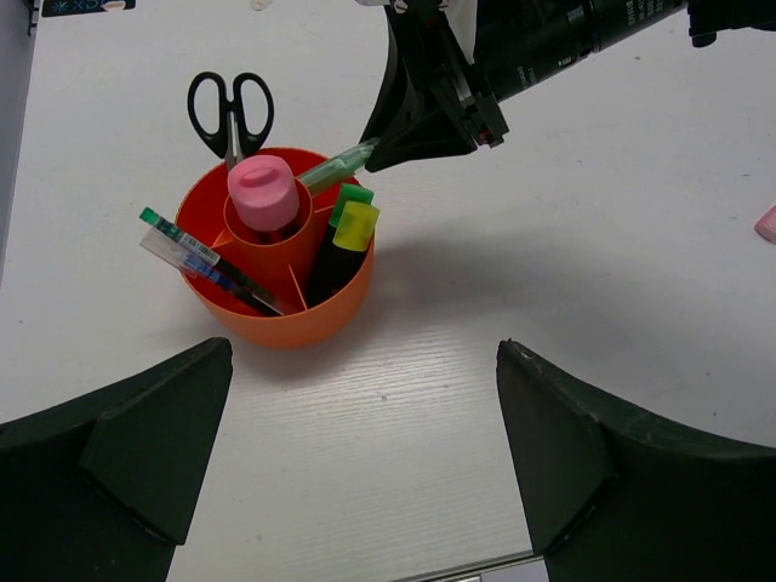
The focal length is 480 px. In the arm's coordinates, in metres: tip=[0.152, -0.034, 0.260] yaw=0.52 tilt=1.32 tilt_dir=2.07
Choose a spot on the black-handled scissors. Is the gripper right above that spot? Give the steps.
Black-handled scissors: pixel (233, 124)
Spot straight below the gripper: (354, 450)
Offset right in the picture ≈ -0.099 m
Offset up in the picture ≈ 0.224 m
Picture right, in the arm's axes = (cos(yaw), sin(yaw)) = (cos(0.52), sin(0.52)) = (0.868, 0.497)
Picture up, in the arm's axes = (-sin(yaw), cos(yaw)) = (-0.497, 0.868)
Move = offset right × picture right + offset up × picture up = -0.099 × (0.868, 0.497) + 0.224 × (-0.497, 0.868) = (-0.197, 0.145) m
New position = tip + move = (0.152, -0.034) + (-0.197, 0.145) = (-0.045, 0.111) m
Length of the move = √((-0.197)² + 0.145²) = 0.245 m
Lined up (within 0.02 m)? 0.245 ≥ 0.02, so no
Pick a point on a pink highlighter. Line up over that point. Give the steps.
Pink highlighter: pixel (262, 184)
Spot straight below the gripper: (354, 450)
Offset right in the picture ≈ -0.063 m
Offset up in the picture ≈ 0.140 m
Picture right, in the arm's axes = (cos(yaw), sin(yaw)) = (cos(0.52), sin(0.52)) = (0.868, 0.497)
Picture up, in the arm's axes = (-sin(yaw), cos(yaw)) = (-0.497, 0.868)
Move = offset right × picture right + offset up × picture up = -0.063 × (0.868, 0.497) + 0.140 × (-0.497, 0.868) = (-0.124, 0.090) m
New position = tip + move = (0.152, -0.034) + (-0.124, 0.090) = (0.028, 0.056) m
Length of the move = √((-0.124)² + 0.090²) = 0.153 m
Lined up to begin with (within 0.02 m)? 0.153 ≥ 0.02, so no
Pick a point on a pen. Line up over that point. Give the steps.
Pen: pixel (154, 241)
Spot straight below the gripper: (354, 450)
Offset right in the picture ≈ -0.140 m
Offset up in the picture ≈ 0.120 m
Picture right, in the arm's axes = (cos(yaw), sin(yaw)) = (cos(0.52), sin(0.52)) = (0.868, 0.497)
Picture up, in the arm's axes = (-sin(yaw), cos(yaw)) = (-0.497, 0.868)
Move = offset right × picture right + offset up × picture up = -0.140 × (0.868, 0.497) + 0.120 × (-0.497, 0.868) = (-0.181, 0.035) m
New position = tip + move = (0.152, -0.034) + (-0.181, 0.035) = (-0.029, 0.001) m
Length of the move = √((-0.181)² + 0.035²) = 0.184 m
Lined up to begin with (within 0.02 m)? 0.184 ≥ 0.02, so no
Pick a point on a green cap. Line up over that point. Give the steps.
Green cap: pixel (354, 193)
Spot straight below the gripper: (354, 450)
Offset right in the picture ≈ -0.005 m
Offset up in the picture ≈ 0.164 m
Picture right, in the arm's axes = (cos(yaw), sin(yaw)) = (cos(0.52), sin(0.52)) = (0.868, 0.497)
Picture up, in the arm's axes = (-sin(yaw), cos(yaw)) = (-0.497, 0.868)
Move = offset right × picture right + offset up × picture up = -0.005 × (0.868, 0.497) + 0.164 × (-0.497, 0.868) = (-0.086, 0.140) m
New position = tip + move = (0.152, -0.034) + (-0.086, 0.140) = (0.066, 0.106) m
Length of the move = √((-0.086)² + 0.140²) = 0.164 m
Lined up to begin with (within 0.02 m)? 0.164 ≥ 0.02, so no
